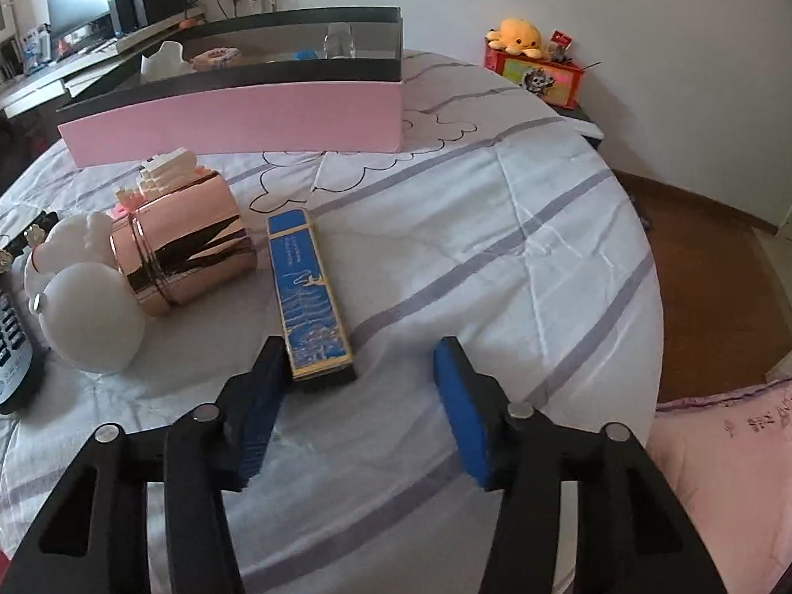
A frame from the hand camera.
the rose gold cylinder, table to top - 3.6 cm
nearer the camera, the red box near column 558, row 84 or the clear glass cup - The clear glass cup
